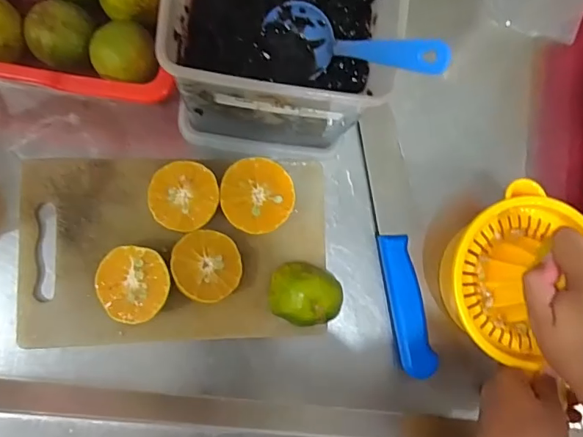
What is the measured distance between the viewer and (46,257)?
0.366 meters

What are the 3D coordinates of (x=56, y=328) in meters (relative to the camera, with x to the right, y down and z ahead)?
(-0.184, 0.087, 0.361)

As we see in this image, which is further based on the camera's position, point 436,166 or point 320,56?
point 436,166

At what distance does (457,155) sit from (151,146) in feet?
0.907

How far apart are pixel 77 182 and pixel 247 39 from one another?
0.175m

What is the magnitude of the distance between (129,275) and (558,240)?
1.006 feet

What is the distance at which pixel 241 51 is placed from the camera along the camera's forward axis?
0.333 m

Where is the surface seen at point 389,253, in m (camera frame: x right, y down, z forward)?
(0.084, 0.030, 0.393)

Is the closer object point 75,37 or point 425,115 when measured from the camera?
point 75,37

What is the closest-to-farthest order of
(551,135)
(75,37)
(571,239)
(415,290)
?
(571,239) → (75,37) → (415,290) → (551,135)

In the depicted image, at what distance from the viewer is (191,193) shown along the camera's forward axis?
0.354m

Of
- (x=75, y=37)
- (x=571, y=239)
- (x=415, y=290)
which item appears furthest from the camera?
(x=415, y=290)

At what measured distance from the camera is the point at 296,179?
400 mm

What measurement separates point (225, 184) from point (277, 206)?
4.4cm

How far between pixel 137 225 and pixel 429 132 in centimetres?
26.8

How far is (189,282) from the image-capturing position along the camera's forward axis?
0.341 metres

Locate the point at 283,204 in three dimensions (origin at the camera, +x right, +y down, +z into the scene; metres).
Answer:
(-0.006, -0.011, 0.364)

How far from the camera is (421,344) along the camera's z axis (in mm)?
386

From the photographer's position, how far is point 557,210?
0.381m

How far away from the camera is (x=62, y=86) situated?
11.56 inches

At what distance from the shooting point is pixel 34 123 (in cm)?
38.0

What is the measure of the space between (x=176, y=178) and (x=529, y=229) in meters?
0.295

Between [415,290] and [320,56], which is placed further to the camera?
[415,290]
